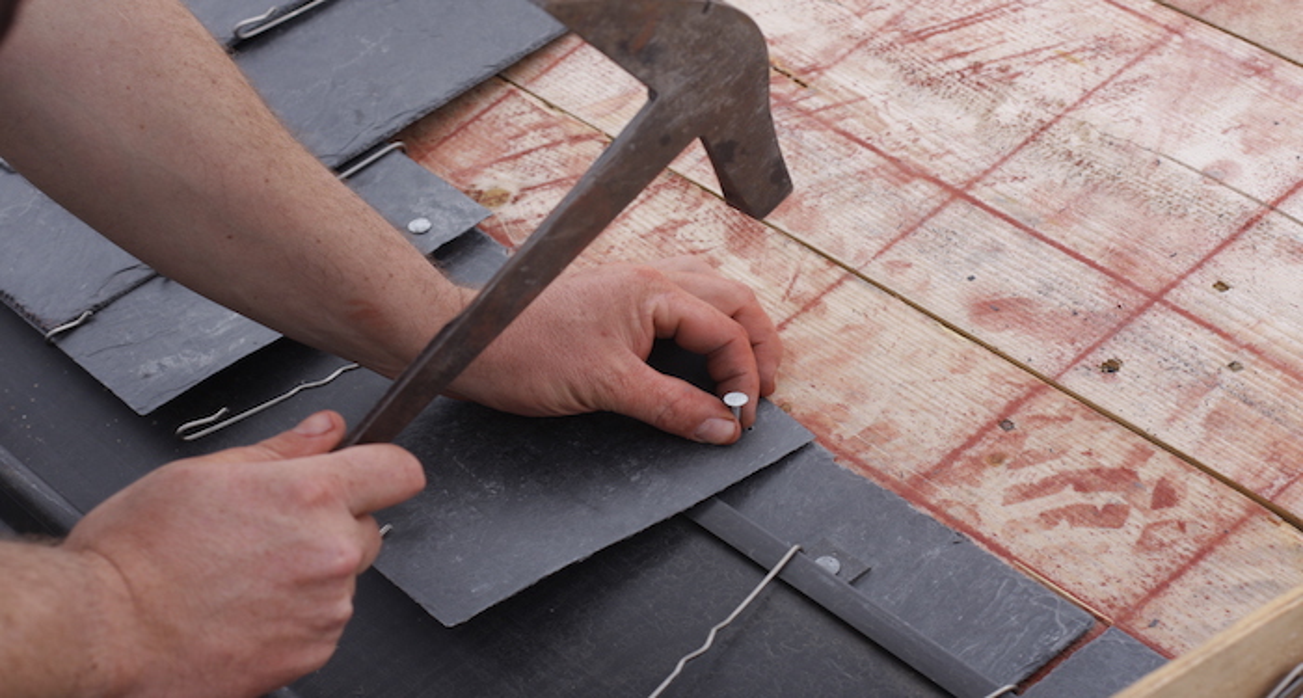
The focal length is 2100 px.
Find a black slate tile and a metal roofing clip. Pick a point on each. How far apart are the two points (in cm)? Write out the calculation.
Black slate tile: at (201, 328), depth ~ 117.1 cm
Metal roofing clip: at (216, 427), depth ~ 113.1 cm
Gap across the image ~ 5.6 cm
Depth gap = 117.1 - 113.1 = 4.0 cm
Straight-line distance = sqrt(gap across the image**2 + depth gap**2) = sqrt(5.6**2 + 4.0**2) = 6.9 cm
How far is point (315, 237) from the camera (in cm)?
105.5
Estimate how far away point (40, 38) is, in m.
1.015
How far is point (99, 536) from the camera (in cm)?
88.3
